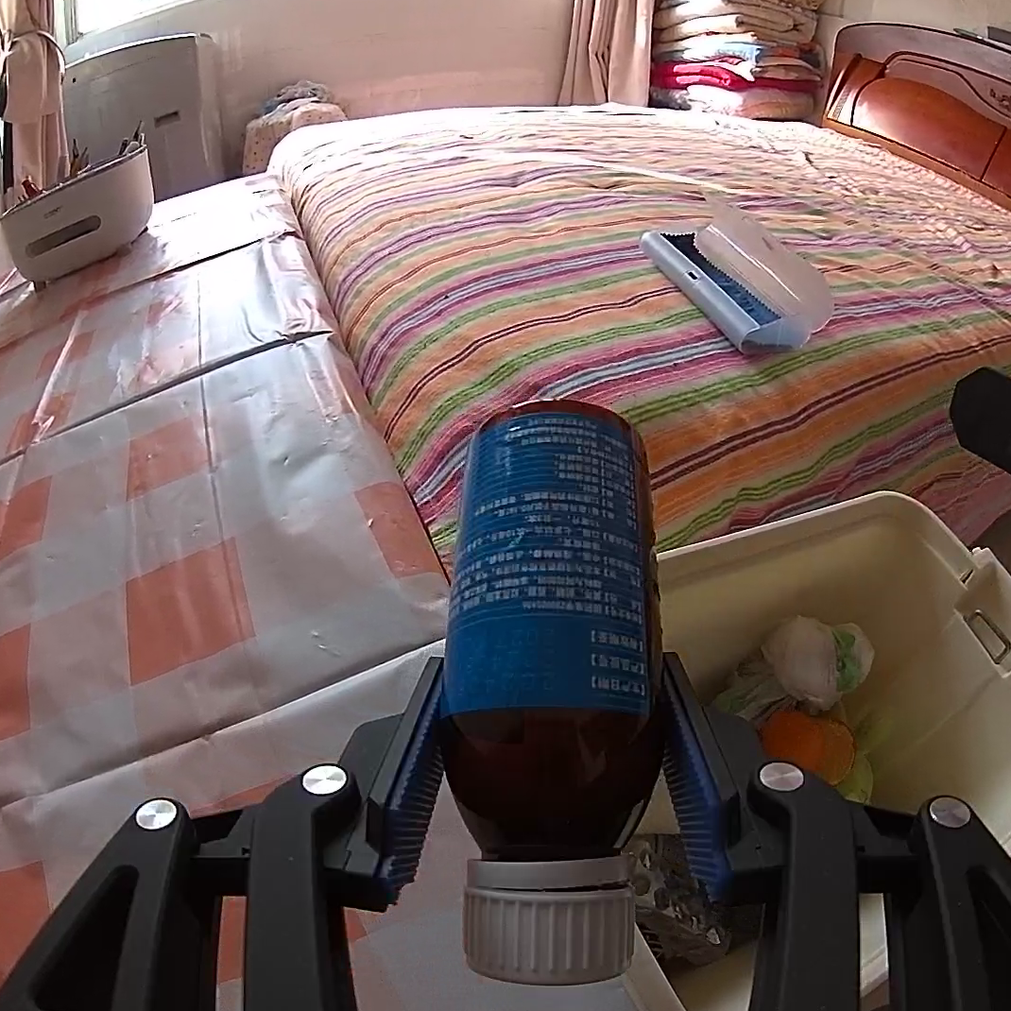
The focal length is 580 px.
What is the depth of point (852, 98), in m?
1.60
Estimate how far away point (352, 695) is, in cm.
17.7
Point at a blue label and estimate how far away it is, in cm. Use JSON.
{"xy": [550, 564], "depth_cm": 10.0}
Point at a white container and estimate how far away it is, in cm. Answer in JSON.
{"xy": [965, 688], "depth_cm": 22.4}
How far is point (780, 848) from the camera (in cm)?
6.6
